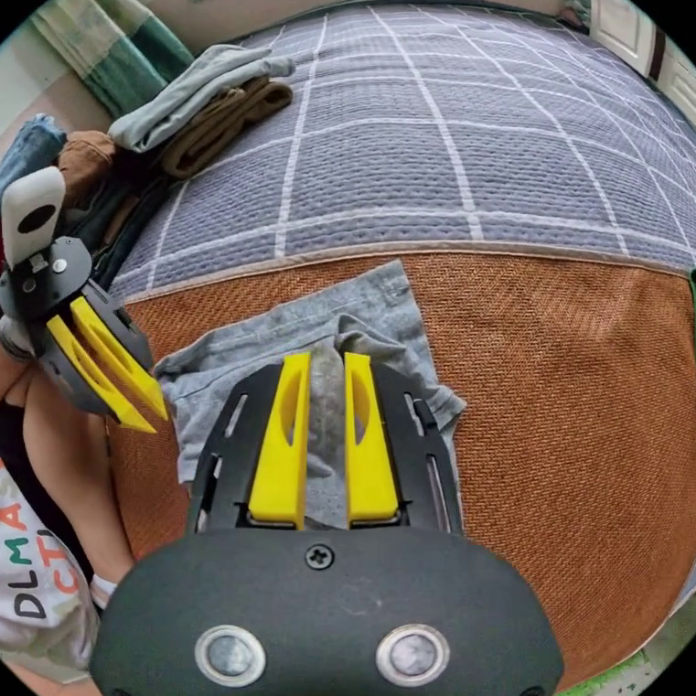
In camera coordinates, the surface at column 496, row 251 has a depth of 9.1 inches.
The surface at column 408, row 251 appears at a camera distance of 9.6 inches.
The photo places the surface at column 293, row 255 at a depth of 10.6 inches.
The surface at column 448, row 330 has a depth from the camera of 8.9 inches.
